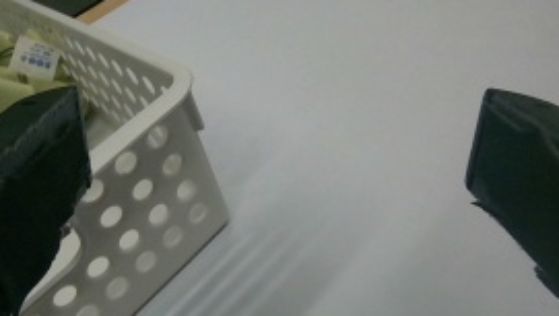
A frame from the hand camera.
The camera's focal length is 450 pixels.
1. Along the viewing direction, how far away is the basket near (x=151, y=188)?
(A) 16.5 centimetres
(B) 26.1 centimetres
A
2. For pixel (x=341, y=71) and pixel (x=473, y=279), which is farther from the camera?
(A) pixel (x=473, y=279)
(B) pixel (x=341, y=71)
B
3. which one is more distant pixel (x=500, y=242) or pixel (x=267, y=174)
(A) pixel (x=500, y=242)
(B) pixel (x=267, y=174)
B
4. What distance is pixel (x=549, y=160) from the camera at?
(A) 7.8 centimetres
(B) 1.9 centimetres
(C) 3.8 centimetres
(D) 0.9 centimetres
A
